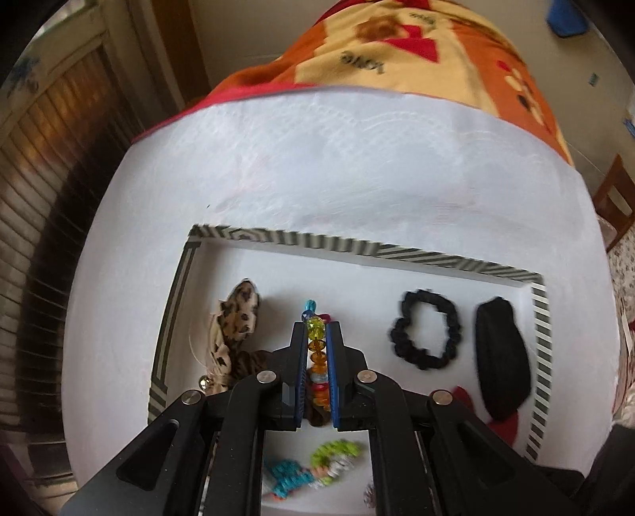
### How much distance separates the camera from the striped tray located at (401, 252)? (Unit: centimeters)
around 17.6 centimeters

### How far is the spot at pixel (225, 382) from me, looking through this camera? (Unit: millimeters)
around 141 millimeters

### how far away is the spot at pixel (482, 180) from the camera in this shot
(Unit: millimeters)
around 205 millimeters

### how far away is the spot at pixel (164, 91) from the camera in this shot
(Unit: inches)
around 14.2 inches

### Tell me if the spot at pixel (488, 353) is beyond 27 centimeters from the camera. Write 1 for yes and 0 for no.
0

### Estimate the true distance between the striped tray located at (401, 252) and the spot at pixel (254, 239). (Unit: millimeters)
around 114 millimeters

